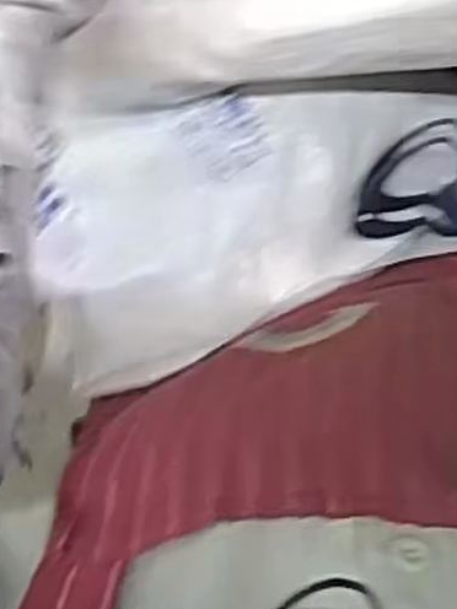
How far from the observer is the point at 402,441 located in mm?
297

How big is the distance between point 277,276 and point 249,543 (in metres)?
0.28

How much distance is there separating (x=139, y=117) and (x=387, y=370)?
28.2 cm

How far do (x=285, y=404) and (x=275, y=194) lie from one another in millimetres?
249

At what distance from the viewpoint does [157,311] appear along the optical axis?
21.65 inches

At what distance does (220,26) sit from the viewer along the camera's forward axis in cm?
46.3

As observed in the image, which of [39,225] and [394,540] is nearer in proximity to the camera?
[394,540]

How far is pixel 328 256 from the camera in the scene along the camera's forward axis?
54.4 centimetres

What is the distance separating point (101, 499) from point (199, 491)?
3.3 centimetres

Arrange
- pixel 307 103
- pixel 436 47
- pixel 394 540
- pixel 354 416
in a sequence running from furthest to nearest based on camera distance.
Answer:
pixel 307 103, pixel 436 47, pixel 354 416, pixel 394 540

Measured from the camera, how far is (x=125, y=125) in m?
0.55

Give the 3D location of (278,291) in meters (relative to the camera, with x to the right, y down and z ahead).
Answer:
(0.028, -0.008, 0.544)

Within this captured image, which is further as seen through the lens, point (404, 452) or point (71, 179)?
point (71, 179)

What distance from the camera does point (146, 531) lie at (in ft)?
0.94

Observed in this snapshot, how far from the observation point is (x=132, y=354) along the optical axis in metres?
0.55

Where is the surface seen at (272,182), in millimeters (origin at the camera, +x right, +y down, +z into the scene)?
(25, -70, 544)

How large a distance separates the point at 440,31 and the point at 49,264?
0.897 ft

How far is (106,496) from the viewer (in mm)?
305

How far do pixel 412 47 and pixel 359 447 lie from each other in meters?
0.24

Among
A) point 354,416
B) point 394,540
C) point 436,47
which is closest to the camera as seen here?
point 394,540

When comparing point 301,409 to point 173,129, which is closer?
point 301,409

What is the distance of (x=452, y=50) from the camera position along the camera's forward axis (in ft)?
1.50

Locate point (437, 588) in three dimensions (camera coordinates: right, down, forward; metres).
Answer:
(0.056, 0.075, 0.266)
